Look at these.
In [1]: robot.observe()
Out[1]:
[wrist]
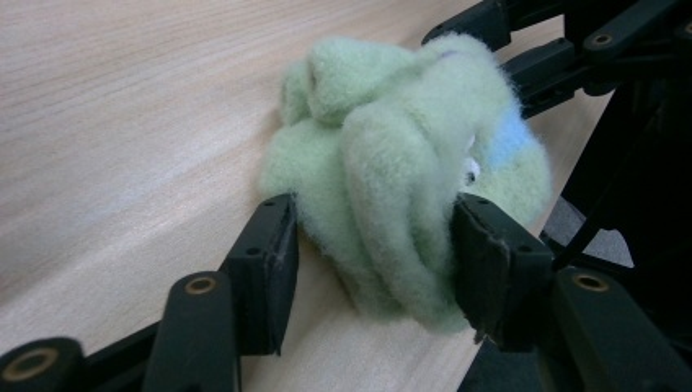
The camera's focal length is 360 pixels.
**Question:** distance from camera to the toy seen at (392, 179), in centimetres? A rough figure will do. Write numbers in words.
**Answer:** nine centimetres

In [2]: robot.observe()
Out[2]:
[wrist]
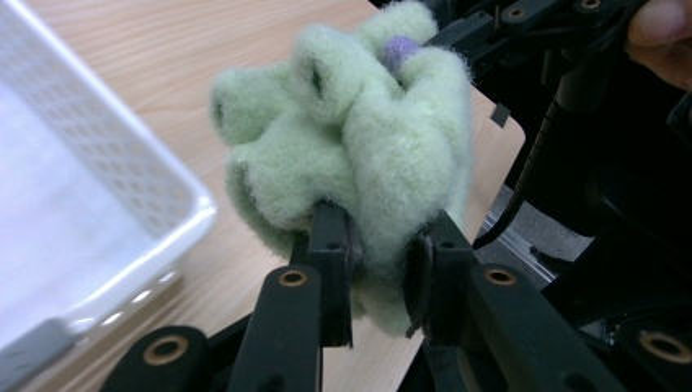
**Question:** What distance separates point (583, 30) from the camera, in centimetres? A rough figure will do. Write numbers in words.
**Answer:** twelve centimetres

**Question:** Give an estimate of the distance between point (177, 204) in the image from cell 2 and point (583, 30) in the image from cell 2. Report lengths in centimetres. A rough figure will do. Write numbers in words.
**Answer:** eighteen centimetres

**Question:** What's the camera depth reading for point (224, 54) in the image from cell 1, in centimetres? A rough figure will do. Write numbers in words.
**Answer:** thirteen centimetres

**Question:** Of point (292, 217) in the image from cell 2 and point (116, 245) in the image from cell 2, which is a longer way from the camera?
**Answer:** point (116, 245) in the image from cell 2

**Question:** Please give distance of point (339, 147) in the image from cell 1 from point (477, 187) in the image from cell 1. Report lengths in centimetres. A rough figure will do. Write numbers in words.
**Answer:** four centimetres

